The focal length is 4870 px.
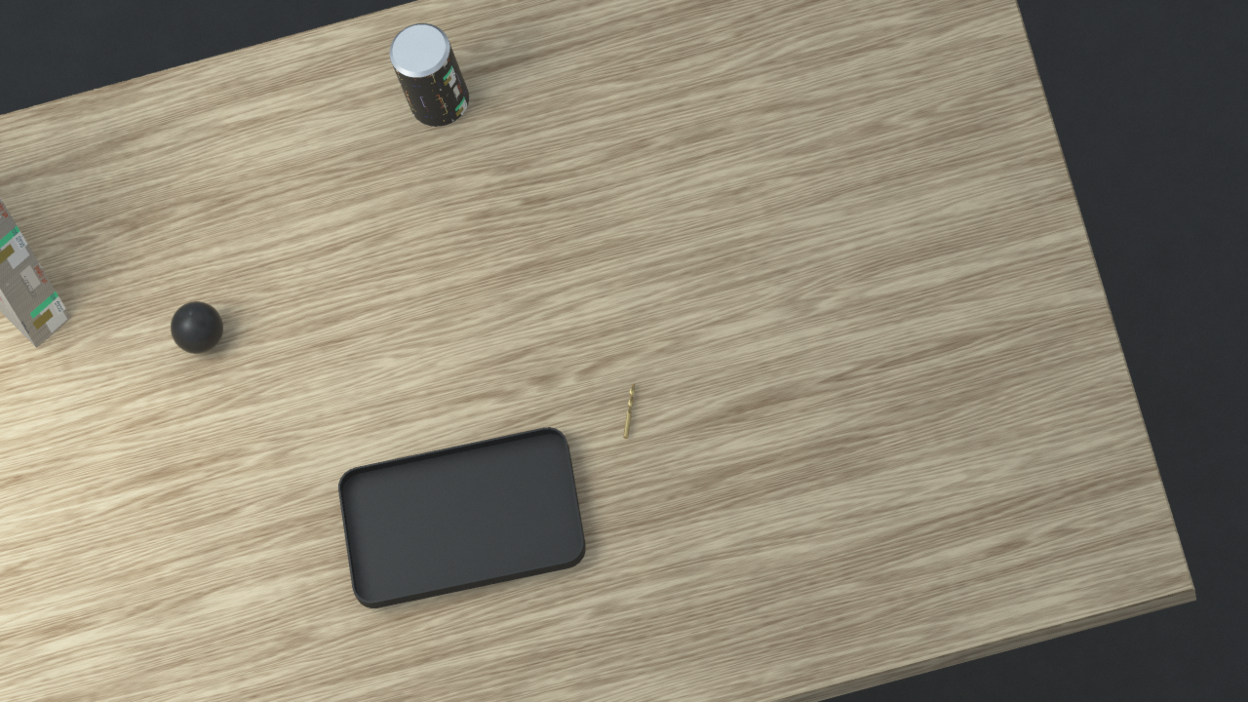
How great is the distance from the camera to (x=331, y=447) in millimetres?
5171

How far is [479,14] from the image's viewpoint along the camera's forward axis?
537.1 cm

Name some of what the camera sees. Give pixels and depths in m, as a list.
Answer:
- tray [461, 518]: 5.108 m
- ball [196, 327]: 5.196 m

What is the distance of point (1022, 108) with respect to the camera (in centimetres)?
521.6

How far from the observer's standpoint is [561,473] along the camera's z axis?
5.112 m

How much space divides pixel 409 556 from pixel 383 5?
1.252 meters

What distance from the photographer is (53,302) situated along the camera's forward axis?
523.8cm

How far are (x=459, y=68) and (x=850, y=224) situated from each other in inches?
18.22

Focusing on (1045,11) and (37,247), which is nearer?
(37,247)

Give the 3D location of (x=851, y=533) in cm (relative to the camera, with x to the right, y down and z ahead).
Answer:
(23.5, 18.9, 503.5)

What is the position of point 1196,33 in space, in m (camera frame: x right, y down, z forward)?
(0.702, -0.389, 5.967)

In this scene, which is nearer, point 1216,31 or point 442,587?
point 442,587

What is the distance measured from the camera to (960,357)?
200.84 inches

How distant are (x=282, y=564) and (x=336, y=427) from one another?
0.536ft

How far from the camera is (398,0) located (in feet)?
20.222

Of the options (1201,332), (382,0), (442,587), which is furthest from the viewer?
(382,0)

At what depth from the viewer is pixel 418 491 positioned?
5129mm

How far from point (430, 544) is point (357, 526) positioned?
8.3 centimetres
